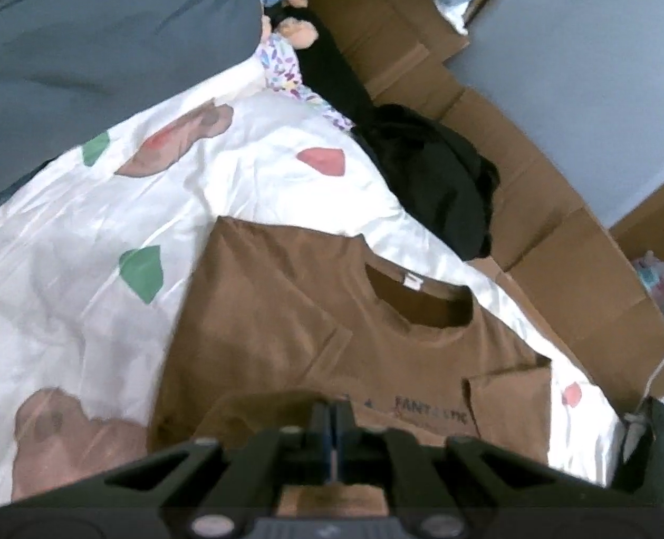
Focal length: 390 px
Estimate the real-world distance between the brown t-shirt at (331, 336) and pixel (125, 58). ~395mm
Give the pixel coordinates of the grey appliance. no grey appliance visible
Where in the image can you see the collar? (418, 300)
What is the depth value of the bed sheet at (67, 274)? ~338mm
